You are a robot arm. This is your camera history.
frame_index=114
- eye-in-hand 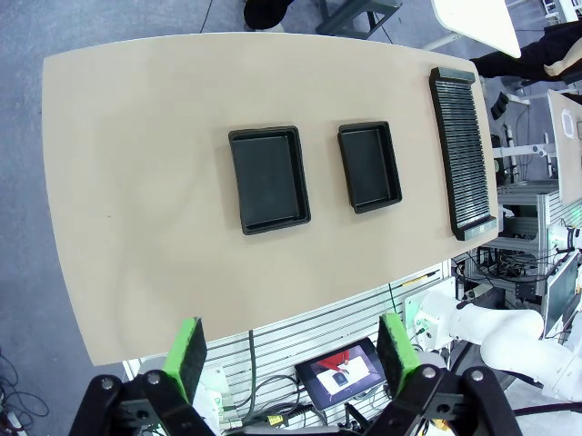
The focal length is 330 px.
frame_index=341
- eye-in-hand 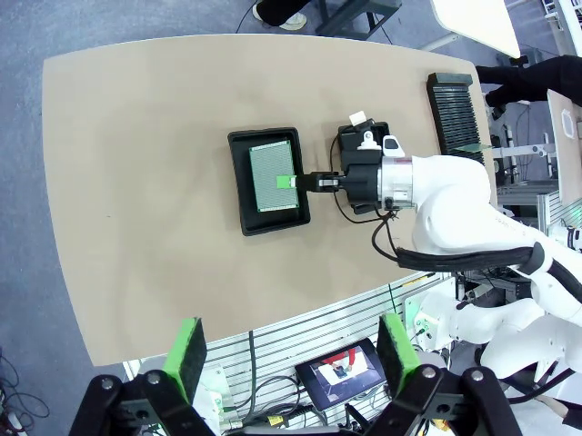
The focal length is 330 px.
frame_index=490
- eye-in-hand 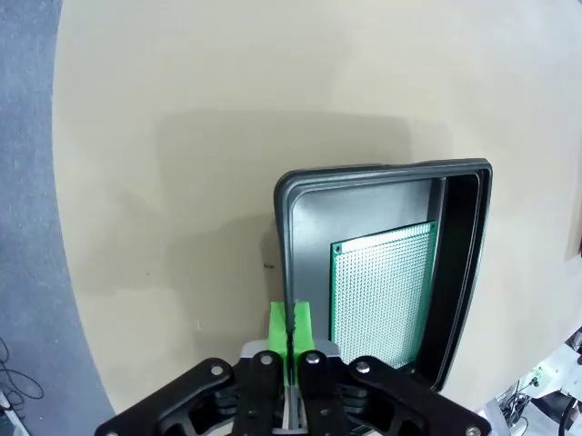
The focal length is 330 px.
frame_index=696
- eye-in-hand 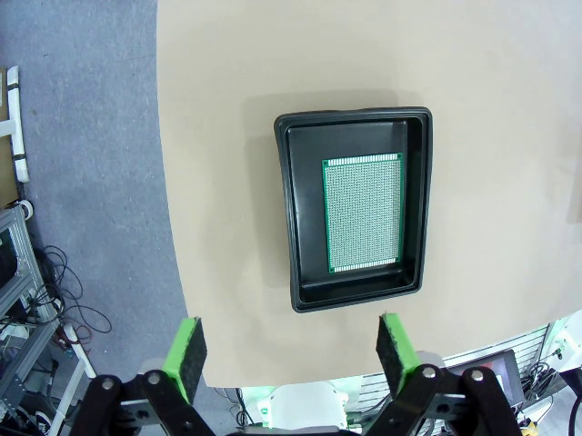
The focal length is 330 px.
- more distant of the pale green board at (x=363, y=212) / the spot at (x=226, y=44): the pale green board at (x=363, y=212)
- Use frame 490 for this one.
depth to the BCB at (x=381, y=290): 182mm
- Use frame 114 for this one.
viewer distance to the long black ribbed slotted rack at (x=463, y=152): 831mm
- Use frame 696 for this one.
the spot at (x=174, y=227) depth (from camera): 304mm
